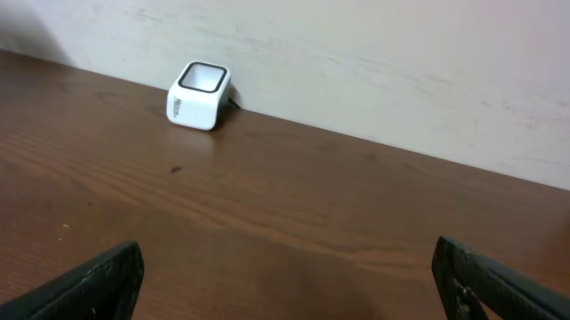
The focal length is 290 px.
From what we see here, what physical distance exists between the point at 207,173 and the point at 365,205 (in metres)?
0.229

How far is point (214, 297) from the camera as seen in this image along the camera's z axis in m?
0.255

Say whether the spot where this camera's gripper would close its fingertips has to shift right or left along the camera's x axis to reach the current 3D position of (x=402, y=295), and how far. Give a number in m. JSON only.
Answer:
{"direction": "right", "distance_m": 0.123}

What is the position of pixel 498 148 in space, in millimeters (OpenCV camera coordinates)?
(425, -21, 564)

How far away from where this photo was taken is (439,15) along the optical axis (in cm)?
47.7

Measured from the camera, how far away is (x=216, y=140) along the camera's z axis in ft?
1.614

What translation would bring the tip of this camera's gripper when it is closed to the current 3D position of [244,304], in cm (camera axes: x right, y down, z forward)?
(-3.3, 9.4, 16.0)

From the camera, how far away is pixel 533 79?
49.8 cm

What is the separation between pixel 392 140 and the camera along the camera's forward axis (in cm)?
59.6

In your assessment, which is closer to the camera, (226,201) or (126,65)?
(226,201)

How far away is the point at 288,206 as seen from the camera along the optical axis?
379mm

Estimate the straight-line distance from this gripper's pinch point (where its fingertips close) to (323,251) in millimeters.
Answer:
246

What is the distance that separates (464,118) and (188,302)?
56.1 centimetres

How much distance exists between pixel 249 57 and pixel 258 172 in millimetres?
262

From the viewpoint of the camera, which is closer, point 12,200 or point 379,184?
point 12,200

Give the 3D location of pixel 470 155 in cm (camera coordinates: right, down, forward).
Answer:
(38.1, -0.7, 58.0)

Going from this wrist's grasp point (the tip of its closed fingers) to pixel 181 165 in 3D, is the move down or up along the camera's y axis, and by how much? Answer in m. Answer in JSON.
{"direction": "up", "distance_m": 0.025}

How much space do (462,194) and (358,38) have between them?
32.9 centimetres

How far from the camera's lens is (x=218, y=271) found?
27.8 cm

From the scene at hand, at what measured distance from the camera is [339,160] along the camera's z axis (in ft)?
1.683

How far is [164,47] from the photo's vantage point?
0.593m

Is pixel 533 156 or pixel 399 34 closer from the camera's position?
pixel 399 34

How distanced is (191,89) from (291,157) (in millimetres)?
206

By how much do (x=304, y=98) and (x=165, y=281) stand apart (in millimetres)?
431

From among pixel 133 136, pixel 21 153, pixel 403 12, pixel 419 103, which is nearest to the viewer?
pixel 21 153

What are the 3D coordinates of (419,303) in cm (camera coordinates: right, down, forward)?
(13.9, 14.7, 29.0)

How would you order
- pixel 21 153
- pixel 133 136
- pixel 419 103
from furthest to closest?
pixel 419 103 → pixel 133 136 → pixel 21 153
